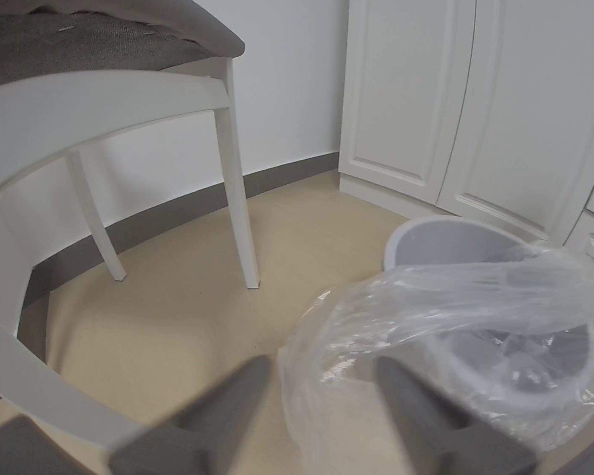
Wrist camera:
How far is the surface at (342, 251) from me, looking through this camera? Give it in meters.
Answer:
Roughly 0.568 m
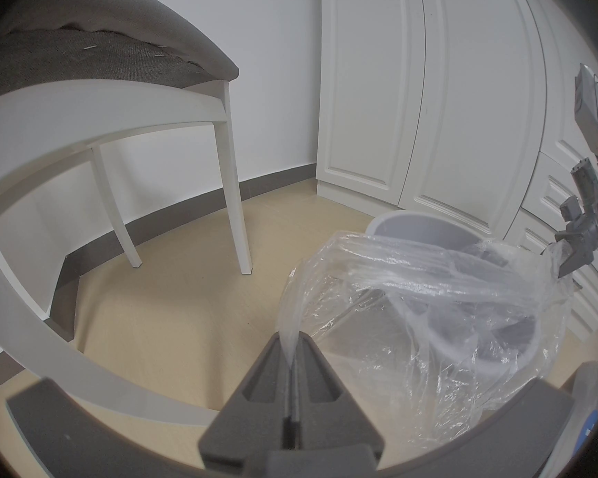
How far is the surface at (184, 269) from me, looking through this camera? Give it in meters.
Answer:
Roughly 0.442 m
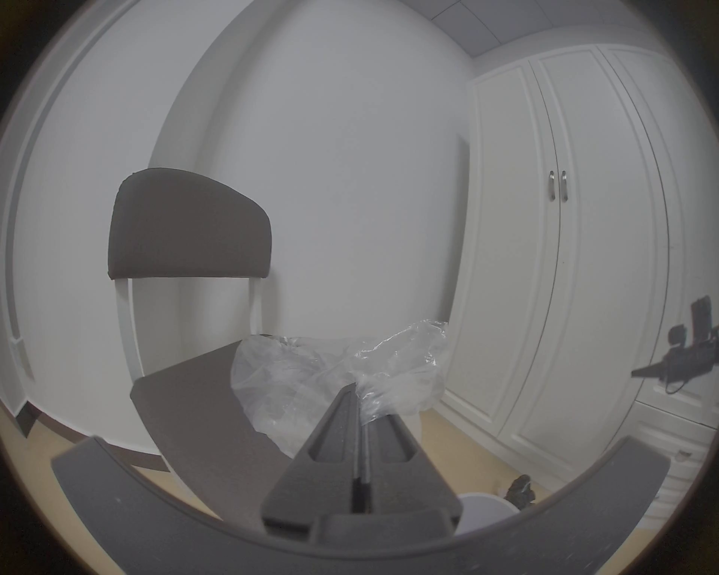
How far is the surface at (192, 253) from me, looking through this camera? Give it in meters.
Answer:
Roughly 0.290 m
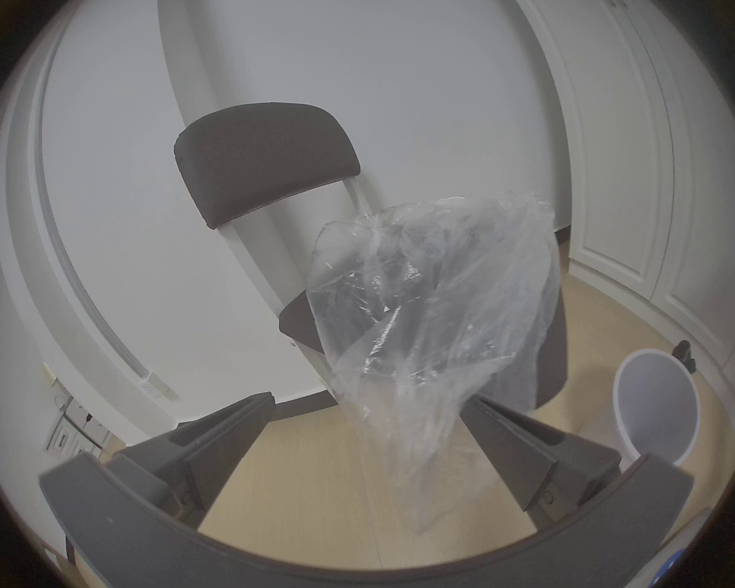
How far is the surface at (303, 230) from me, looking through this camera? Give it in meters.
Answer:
Roughly 0.628 m
